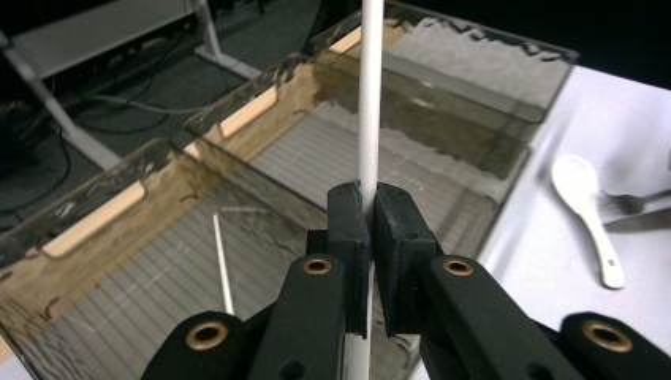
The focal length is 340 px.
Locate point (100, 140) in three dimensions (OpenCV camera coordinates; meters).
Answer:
(-0.952, -0.204, 1.380)

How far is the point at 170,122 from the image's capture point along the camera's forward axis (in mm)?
1443

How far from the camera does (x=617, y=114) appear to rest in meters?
0.421

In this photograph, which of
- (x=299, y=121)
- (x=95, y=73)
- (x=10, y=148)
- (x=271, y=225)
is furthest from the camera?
(x=95, y=73)

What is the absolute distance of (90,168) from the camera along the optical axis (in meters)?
1.288

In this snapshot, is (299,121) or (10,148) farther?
(10,148)

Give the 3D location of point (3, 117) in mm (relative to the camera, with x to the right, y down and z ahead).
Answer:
(-1436, -314, 1479)

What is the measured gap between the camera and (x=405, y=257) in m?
0.076

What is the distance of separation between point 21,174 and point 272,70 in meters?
1.427

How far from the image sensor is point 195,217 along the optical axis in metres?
0.326

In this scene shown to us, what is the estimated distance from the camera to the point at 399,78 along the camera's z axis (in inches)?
13.68

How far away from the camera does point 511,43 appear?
409 millimetres

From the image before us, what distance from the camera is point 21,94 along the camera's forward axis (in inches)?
54.07

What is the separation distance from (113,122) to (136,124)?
4.14 inches

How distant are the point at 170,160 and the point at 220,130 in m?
0.060

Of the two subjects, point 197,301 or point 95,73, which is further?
point 95,73

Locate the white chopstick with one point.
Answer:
(367, 119)

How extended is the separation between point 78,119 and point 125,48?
504mm
